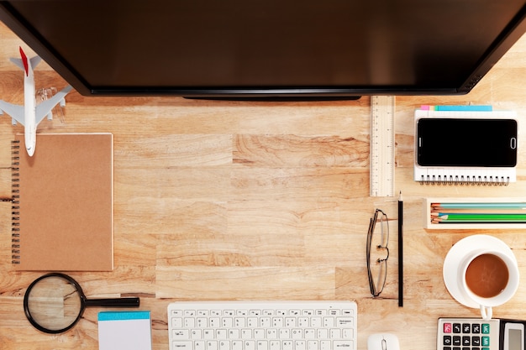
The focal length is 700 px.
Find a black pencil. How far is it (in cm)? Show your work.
Location: (400, 251)
Opposite edges: (401, 190), (401, 306)
Apparent span = 306 - 190 = 116 px
True span ≈ 17.5 cm
Depth = focal length × true span / apparent span = 700 × 17.5 / 116 = 105.6 cm
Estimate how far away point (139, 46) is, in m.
0.886
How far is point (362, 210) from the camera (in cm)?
106.6
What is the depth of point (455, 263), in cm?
102.8
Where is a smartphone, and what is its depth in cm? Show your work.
Location: (466, 142)
Opposite edges: (416, 142), (517, 143)
Apparent span = √((517 - 416)² + (143 - 142)²) = 101 px
True span ≈ 14.9 cm
Depth = focal length × true span / apparent span = 700 × 14.9 / 101 = 103.3 cm
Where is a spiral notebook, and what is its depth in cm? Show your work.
Location: (64, 202)
Opposite edges: (59, 269), (69, 133)
Apparent span = √((69 - 59)² + (269 - 133)²) = 136 px
True span ≈ 20.7 cm
Depth = focal length × true span / apparent span = 700 × 20.7 / 136 = 106.5 cm
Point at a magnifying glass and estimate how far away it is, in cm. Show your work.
Location: (62, 303)
Opposite edges: (23, 304), (139, 301)
Apparent span = √((139 - 23)² + (304 - 301)²) = 116 px
True span ≈ 17.6 cm
Depth = focal length × true span / apparent span = 700 × 17.6 / 116 = 106.2 cm
